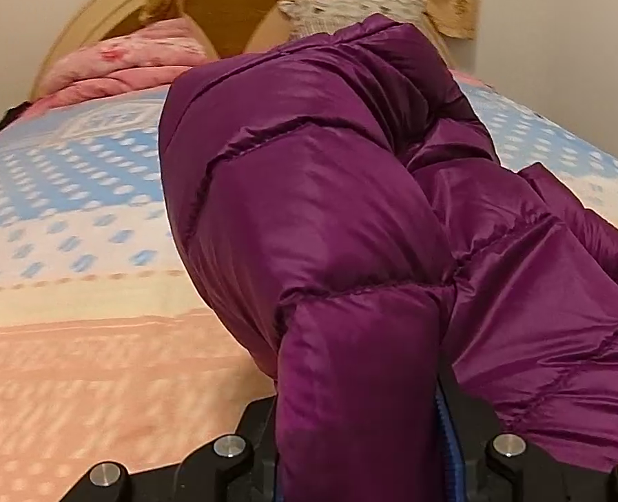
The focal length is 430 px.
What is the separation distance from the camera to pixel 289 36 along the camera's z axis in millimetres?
1630

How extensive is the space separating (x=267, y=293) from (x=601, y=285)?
117 millimetres

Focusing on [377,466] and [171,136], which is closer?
[377,466]

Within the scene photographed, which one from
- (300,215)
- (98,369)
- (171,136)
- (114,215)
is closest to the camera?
(300,215)

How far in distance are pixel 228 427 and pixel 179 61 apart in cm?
131.6

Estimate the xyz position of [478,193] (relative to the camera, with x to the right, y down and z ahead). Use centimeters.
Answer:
(6.3, -2.2, 14.9)

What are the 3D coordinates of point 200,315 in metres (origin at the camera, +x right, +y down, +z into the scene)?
(-0.095, 0.056, 0.361)

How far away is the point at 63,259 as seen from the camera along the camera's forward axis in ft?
1.434

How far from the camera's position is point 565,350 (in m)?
0.108

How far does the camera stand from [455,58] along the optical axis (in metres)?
1.785

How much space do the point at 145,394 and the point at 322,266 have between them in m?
0.254

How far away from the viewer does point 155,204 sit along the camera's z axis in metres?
0.537

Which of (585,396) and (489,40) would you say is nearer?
(585,396)

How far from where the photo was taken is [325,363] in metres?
0.083

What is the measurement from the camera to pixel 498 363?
0.366ft

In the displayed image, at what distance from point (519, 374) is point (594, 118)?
78.72 inches

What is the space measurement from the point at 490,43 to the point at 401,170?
207.2cm

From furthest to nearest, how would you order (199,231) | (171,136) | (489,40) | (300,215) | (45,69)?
(489,40), (45,69), (171,136), (199,231), (300,215)

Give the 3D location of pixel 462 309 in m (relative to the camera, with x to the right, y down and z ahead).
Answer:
(0.044, 0.017, 0.116)

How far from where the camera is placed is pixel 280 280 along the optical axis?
0.310ft

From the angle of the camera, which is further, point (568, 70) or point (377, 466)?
point (568, 70)

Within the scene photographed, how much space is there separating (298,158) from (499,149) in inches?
27.77

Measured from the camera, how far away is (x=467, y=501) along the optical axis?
60 mm
